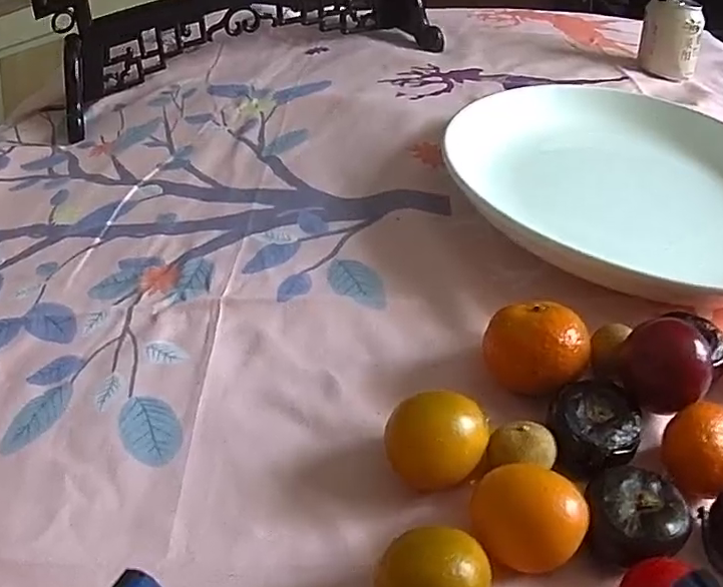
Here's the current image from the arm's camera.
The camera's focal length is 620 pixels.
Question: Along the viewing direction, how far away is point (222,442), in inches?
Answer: 9.7 inches.

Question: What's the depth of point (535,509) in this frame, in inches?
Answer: 7.2 inches.

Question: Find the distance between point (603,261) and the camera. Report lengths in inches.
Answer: 10.6 inches.

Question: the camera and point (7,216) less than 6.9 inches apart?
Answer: No.

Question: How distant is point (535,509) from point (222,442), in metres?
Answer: 0.130 metres.

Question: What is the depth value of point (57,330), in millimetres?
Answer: 311 millimetres.

